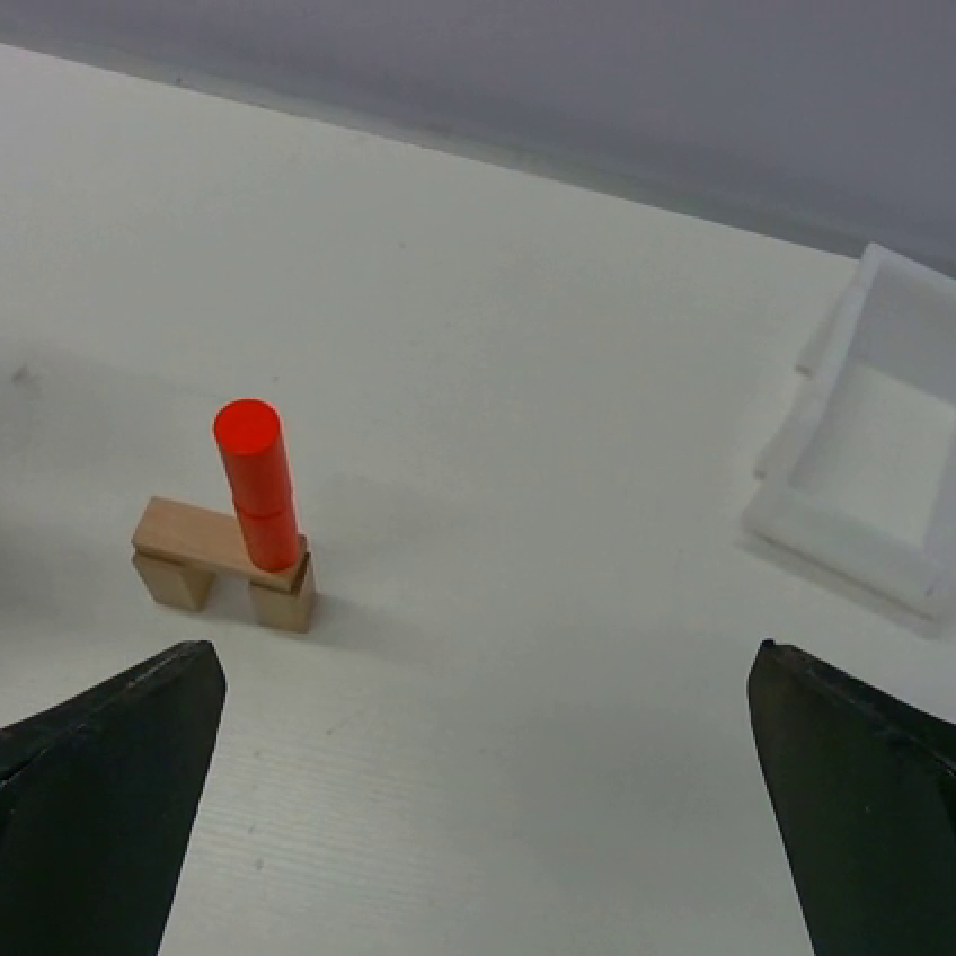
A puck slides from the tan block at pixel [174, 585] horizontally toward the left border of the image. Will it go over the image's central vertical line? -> no
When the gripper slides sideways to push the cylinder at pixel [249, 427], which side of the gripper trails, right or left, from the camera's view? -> right
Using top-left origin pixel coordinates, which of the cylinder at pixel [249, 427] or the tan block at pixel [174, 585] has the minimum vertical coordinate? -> the cylinder
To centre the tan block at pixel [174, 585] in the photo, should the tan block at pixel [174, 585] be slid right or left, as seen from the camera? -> right
